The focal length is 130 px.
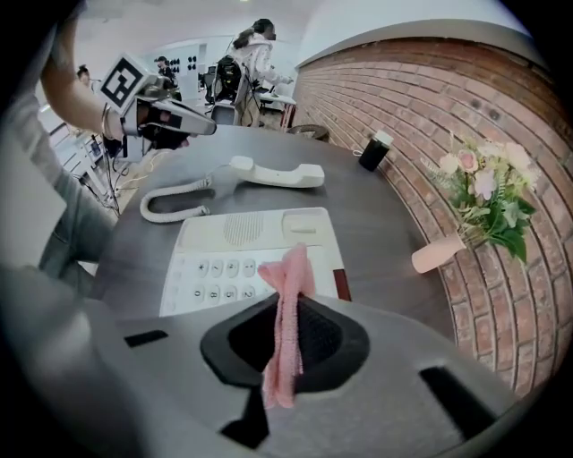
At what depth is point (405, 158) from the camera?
406mm

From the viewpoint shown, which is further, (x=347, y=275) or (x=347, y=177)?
(x=347, y=177)

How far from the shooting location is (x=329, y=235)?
155mm

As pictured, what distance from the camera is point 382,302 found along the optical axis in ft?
0.626

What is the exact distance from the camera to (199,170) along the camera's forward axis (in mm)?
270

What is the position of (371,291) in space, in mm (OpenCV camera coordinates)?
(145, 116, 200)

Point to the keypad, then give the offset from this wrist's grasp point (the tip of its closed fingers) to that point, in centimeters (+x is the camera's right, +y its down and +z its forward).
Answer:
(224,269), offset (-6.1, -0.5, 2.6)

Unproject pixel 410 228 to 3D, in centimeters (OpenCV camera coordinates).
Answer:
(38.6, 1.1, 33.9)

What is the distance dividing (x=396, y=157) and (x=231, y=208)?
0.657 meters

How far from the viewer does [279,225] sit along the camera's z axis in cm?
16.4

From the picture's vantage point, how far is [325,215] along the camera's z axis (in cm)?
17.4

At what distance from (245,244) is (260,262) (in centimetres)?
2.8

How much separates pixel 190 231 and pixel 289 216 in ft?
0.454

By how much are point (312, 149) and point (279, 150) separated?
0.141 m

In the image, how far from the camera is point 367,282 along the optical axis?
0.684 feet

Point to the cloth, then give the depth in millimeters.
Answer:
(288, 296), 98 millimeters

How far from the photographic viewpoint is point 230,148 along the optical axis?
1.147 feet

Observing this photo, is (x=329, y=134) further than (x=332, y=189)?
Yes

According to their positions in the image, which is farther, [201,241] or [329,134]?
[329,134]
